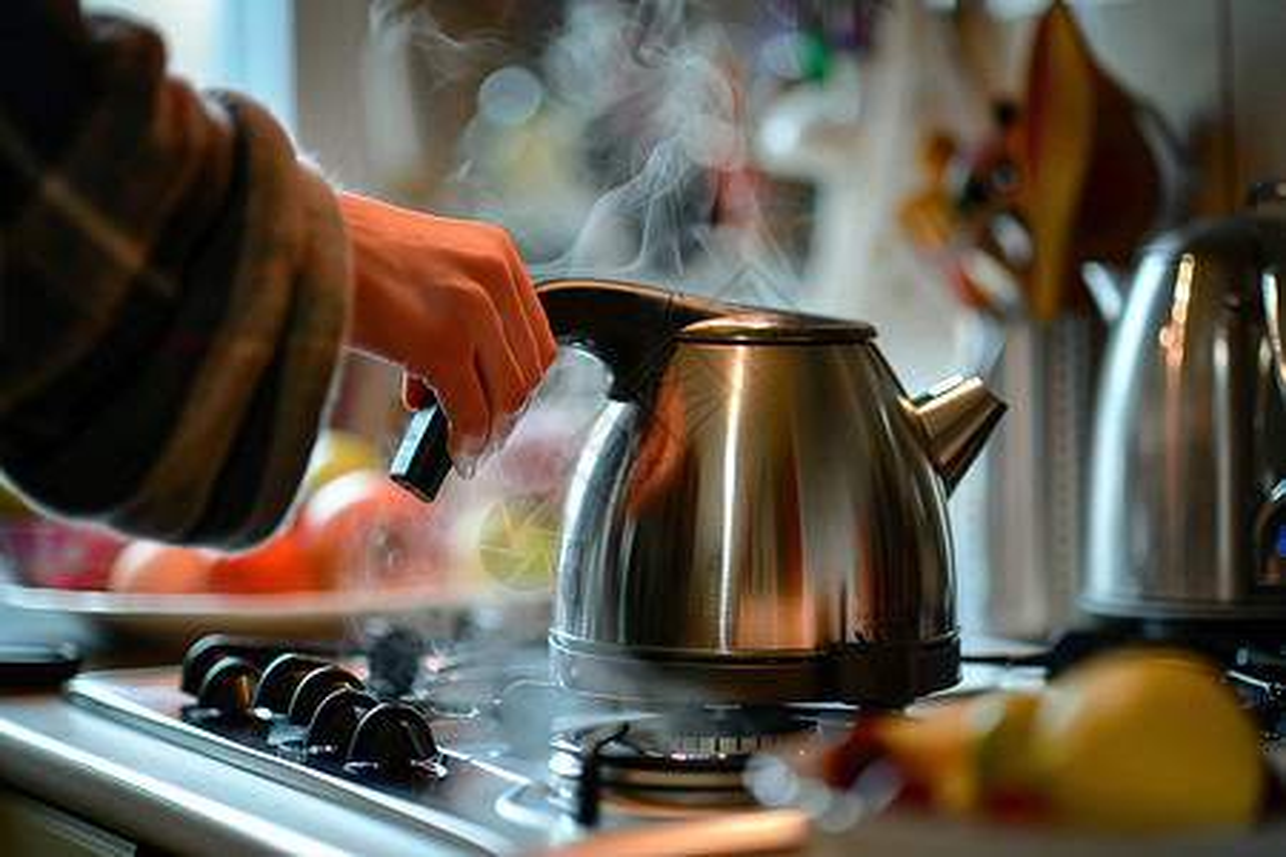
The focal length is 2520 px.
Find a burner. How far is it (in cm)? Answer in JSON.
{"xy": [678, 755], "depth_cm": 102.4}
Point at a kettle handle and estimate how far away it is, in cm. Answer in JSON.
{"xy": [590, 329], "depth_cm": 107.9}
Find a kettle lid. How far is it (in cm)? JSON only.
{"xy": [775, 329], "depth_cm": 108.4}
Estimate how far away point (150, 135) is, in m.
0.90
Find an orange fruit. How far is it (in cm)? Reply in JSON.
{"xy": [370, 532], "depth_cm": 153.0}
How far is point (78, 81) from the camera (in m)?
0.90
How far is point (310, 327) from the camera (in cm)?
92.9
